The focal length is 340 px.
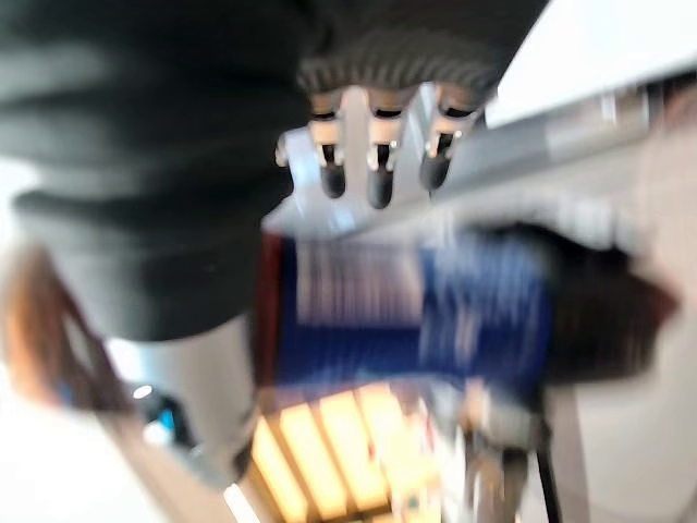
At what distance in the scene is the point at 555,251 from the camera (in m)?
0.15

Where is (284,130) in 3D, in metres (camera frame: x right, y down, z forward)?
(-0.009, -0.028, 0.065)

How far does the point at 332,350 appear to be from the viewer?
5.16 inches

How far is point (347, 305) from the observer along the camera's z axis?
13.0 cm

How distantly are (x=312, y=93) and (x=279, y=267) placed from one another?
0.06m

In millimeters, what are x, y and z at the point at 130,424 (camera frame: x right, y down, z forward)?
(-78, 57, 133)

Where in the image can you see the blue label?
(436, 316)

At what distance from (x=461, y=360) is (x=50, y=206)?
14.0 cm

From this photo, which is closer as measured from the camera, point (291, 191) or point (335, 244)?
point (291, 191)

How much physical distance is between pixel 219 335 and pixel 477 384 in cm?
11.5

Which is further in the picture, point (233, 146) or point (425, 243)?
point (425, 243)

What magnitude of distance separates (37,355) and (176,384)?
6.1 centimetres

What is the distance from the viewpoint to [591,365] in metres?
0.15

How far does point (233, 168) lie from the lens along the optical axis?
0.06 meters

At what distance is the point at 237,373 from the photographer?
0.386ft

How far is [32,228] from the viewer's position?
6.4cm

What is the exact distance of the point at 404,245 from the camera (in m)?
0.14
